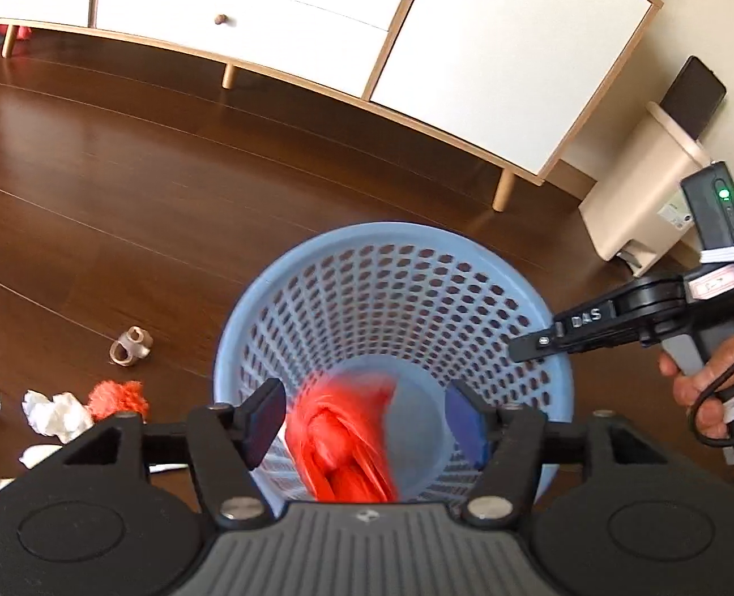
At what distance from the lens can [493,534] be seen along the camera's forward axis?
56 millimetres

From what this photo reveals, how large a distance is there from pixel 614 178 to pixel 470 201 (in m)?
0.43

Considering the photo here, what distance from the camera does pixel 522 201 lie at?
944 mm

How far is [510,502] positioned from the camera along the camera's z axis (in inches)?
2.47

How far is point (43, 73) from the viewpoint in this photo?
26.12 inches

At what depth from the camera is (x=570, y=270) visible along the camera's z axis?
0.84 meters

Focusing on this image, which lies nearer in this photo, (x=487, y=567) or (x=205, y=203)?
(x=487, y=567)

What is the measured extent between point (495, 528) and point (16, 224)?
66.4 cm

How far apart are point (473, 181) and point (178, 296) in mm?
685

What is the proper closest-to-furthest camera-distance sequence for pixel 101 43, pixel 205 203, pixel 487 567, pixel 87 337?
pixel 487 567, pixel 87 337, pixel 205 203, pixel 101 43

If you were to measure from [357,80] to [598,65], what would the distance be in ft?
1.48

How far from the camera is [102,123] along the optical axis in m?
0.63

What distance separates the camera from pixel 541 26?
1.875 ft

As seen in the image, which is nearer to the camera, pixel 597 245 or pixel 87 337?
pixel 87 337

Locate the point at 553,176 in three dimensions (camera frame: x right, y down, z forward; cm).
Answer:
(52.4, -34.0, 107.7)

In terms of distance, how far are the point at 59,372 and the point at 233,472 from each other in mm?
434

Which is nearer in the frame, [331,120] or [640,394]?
[640,394]

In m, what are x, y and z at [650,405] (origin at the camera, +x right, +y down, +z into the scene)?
(0.548, 0.211, 0.669)

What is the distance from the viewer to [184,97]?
75.0 cm

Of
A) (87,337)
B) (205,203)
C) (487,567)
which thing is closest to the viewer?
(487,567)

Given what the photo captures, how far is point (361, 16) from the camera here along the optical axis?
614mm

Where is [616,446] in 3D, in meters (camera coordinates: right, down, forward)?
(0.058, 0.035, 0.082)

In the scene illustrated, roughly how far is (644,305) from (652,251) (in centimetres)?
100.0
